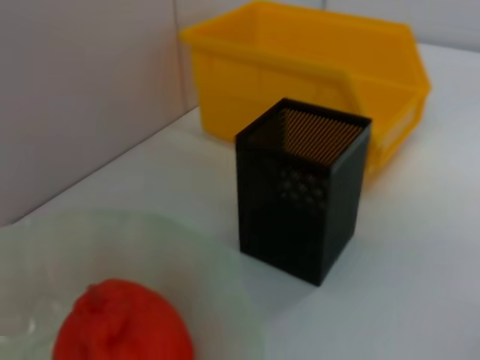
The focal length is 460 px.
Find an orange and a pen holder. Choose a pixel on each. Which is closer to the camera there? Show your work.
Orange: pixel (119, 327), depth ≈ 24.5 cm
Pen holder: pixel (304, 191), depth ≈ 29.9 cm
Compare the depths: 24.5 < 29.9
Closer to the camera: orange
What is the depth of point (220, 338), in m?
0.27
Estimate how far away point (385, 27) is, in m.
0.46
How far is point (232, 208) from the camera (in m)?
0.42
